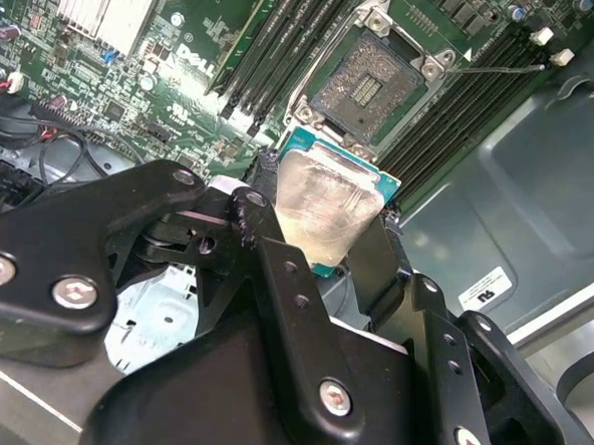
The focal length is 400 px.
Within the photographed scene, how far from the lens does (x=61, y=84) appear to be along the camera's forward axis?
266 mm

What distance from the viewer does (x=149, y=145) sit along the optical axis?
29.0 cm

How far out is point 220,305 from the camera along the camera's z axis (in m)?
0.098

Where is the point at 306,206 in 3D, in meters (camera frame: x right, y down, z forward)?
(0.003, -0.006, 0.146)

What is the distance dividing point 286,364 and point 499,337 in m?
0.073

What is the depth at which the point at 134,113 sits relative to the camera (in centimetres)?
27.7

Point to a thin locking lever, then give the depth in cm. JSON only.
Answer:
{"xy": [508, 67], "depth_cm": 25.4}

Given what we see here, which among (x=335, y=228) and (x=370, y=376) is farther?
(x=335, y=228)

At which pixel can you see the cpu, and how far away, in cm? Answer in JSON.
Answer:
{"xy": [328, 198], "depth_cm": 14.4}

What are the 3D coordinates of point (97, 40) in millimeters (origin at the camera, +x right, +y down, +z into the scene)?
(-126, -115, 249)

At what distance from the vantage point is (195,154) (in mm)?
294

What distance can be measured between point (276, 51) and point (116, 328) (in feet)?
0.719

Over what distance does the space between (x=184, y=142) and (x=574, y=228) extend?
0.245 metres

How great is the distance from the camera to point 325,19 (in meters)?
0.241

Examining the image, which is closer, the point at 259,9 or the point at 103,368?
the point at 103,368

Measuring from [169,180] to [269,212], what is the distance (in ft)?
0.090

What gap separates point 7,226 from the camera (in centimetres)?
6.4

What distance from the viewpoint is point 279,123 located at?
0.916 ft
